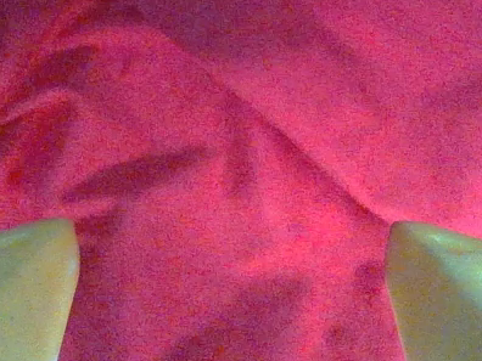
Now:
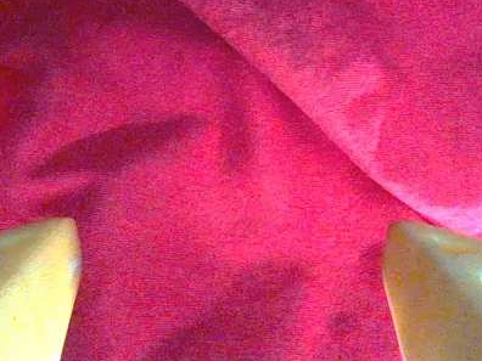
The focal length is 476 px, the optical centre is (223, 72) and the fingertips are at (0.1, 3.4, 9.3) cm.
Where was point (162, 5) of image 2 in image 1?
[174, 55]
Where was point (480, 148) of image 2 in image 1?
[458, 176]
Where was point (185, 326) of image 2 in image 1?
[194, 333]
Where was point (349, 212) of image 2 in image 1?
[342, 232]
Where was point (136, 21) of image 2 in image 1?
[152, 69]
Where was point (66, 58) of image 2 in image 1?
[93, 101]
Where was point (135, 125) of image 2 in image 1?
[150, 157]
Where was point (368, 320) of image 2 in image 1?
[362, 331]
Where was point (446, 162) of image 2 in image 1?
[427, 188]
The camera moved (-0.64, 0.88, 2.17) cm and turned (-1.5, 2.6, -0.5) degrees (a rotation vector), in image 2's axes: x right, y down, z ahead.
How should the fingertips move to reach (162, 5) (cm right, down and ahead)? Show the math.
In image 1: (174, 55)
Lens distortion: small
Without the rotation = (174, 55) rotated by (1.5, -2.6, 0.5) degrees = (152, 42)
Shift in y = 42 - 5 = 37 px
Pixels from centre = 42 - 72 = -30 px
Depth = (focal length · move down - pixels from centre · move ahead) / shift = (476 · 0.88 - (-30) · 2.17) / 37 = (418.88 - (-65.1)) / 37 = 483.98 / 37 = 13.1 cm
Right of the camera = (x - centre x) · depth / focal length = (162 - 223) · 13.1 / 476 = -1.7 cm
Down from the camera = (y - centre y) · depth / focal length = (5 - 72) · 13.1 / 476 = -1.8 cm
Offset = (right, down, depth) - fingertips = (-1.7, -1.8, 13.1) - (0.1, 3.4, 9.3) = (-1.8, -5.2, 3.8) cm
Is that point where the fingertips would close? no
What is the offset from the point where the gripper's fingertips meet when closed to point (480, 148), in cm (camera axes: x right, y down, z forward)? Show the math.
In image 1: (458, 176)
Lens distortion: small
Without the rotation = (458, 176) rotated by (1.5, -2.6, 0.5) degrees = (430, 163)
Shift in x = 430 - 480 = -50 px
Pixels from centre = 430 - 223 = 207 px
Depth = (focal length · move right - pixels from centre · move ahead) / shift = (476 · (-0.64) - 207 · 2.17) / (-50) = (-304.64 - 449.19) / (-50) = -753.83 / (-50) = 15.1 cm
Right of the camera = (x - centre x) · depth / focal length = (480 - 223) · 15.1 / 476 = 8.2 cm
Down from the camera = (y - centre y) · depth / focal length = (148 - 72) · 15.1 / 476 = 2.4 cm
Offset = (right, down, depth) - fingertips = (8.2, 2.4, 15.1) - (0.1, 3.4, 9.3) = (8.1, -1.0, 5.8) cm
Is that point where the fingertips would close? no
